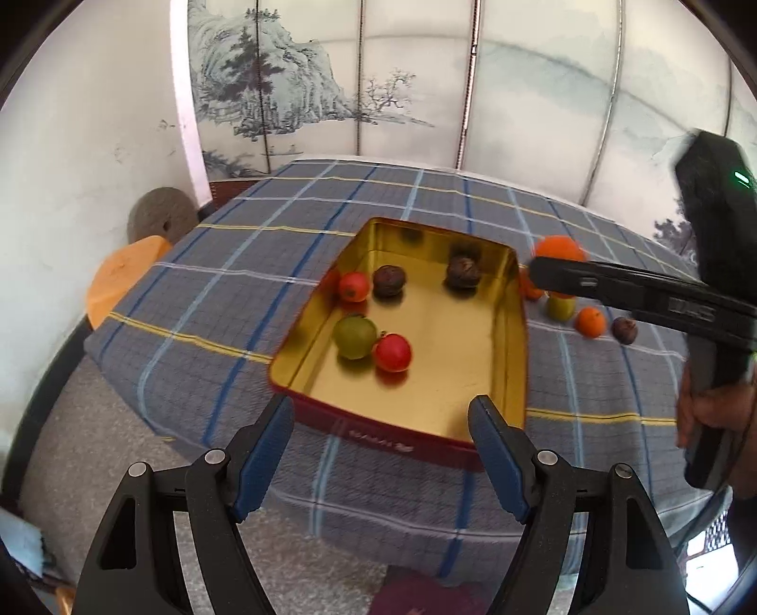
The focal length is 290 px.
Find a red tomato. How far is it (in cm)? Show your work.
Location: (392, 353)
Endpoints: (372, 352), (411, 352)
Span in the image = 411 - 372 = 39 px
Physical span ≈ 3.1 cm
Depth = focal length * physical span / span in the image = 290 * 3.1 / 39 = 23.1 cm
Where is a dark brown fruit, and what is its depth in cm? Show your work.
Location: (390, 278)
Endpoints: (372, 281), (406, 281)
Span in the image = 406 - 372 = 34 px
Physical span ≈ 3.4 cm
Depth = focal length * physical span / span in the image = 290 * 3.4 / 34 = 29.0 cm
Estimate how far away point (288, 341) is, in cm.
20.4
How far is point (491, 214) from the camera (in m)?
0.461
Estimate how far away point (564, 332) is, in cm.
27.7
